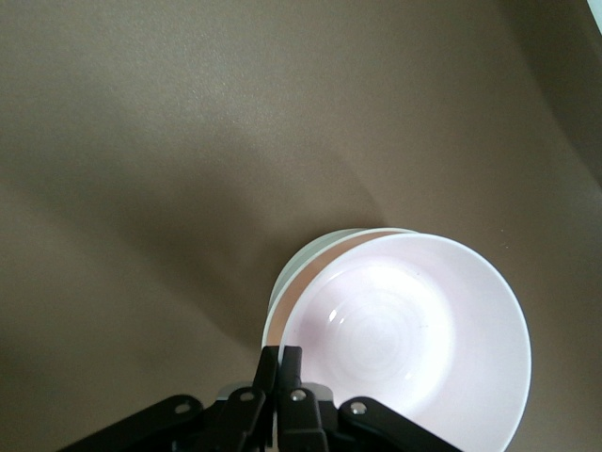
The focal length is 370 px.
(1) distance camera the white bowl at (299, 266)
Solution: 18.6 cm.
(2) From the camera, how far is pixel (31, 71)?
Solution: 15.4 cm.
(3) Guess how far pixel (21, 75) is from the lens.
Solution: 15.4 cm.
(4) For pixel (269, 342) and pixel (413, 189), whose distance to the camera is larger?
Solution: Pixel (413, 189).
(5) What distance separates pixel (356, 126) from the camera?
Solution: 19.8 cm.
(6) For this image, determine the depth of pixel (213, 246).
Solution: 19.5 cm.
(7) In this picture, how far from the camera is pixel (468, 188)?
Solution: 22.7 cm.
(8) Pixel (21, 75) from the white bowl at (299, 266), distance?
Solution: 14.8 cm.
